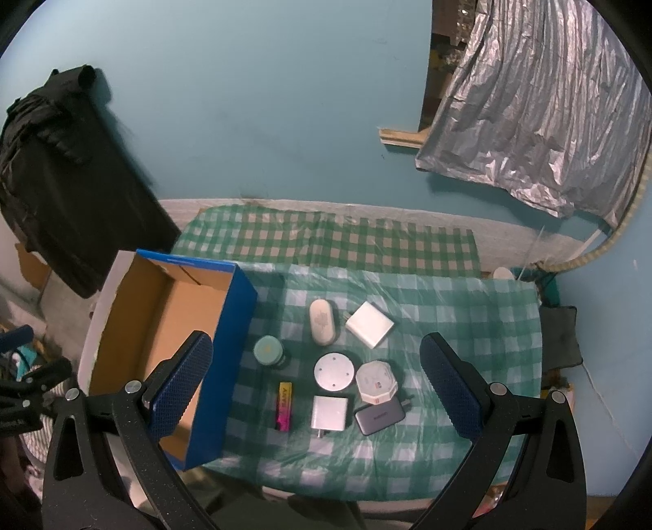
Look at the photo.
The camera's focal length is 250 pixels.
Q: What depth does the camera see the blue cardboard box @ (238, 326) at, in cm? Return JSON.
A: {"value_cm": 37.5}
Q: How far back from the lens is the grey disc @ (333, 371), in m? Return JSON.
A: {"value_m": 0.342}
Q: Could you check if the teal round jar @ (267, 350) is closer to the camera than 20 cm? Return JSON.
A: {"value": false}
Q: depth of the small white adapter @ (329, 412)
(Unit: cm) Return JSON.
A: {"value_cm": 31.4}
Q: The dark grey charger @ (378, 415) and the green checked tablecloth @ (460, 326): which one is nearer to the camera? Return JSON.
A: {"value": "dark grey charger"}
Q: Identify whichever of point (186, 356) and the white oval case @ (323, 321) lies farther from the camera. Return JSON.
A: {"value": "white oval case @ (323, 321)"}
